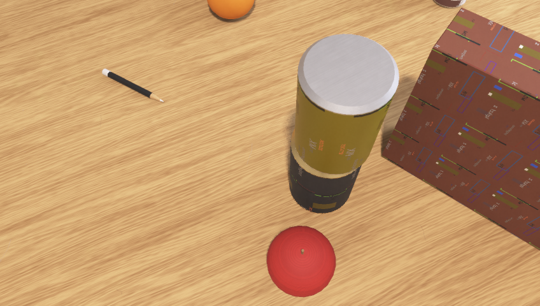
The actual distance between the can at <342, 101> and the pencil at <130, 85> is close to 369 mm.
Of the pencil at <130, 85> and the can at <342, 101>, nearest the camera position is the can.
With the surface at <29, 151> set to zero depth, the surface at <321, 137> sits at -204 mm.
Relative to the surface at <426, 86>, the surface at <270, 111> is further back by 173 mm.
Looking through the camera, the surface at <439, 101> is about 374 mm away.
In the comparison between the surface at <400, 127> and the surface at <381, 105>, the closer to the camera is the surface at <381, 105>.
